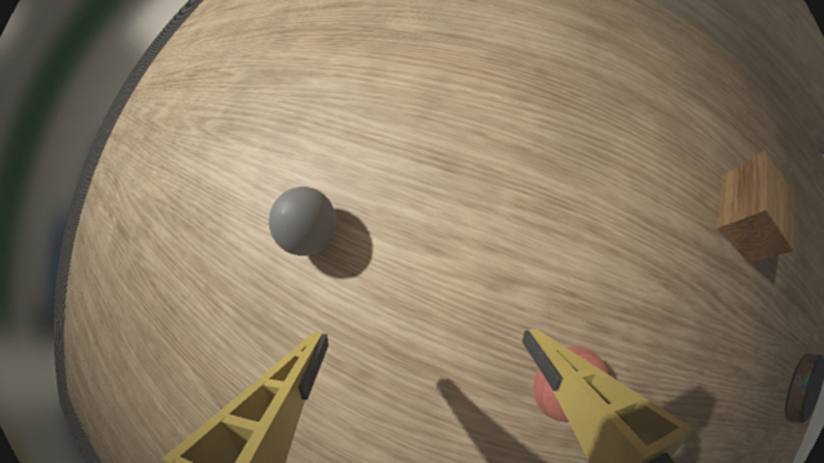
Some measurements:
Prompt: Would the gripper still be short of the ball seen at x=303, y=221 after advancing 3 centimetres in the direction it points? Answer yes or no.
Response: yes

Prompt: Tell the distance of the fingers tips to point x=189, y=336. Measure in cm.
Response: 22.7

Prompt: Operator check: point x=343, y=236 left or right of TCP?
Response: left

Prompt: How far off is point x=662, y=320 from the hand's fingertips? Measure in cm.
Response: 16.7

Prompt: Does reaching the ball seen at x=303, y=221 mean moving the hand left or right?
Response: left

Prompt: Along the line the hand is pointing, how far ahead of the fingertips does point x=343, y=236 lie? Measure in cm.
Response: 8.3

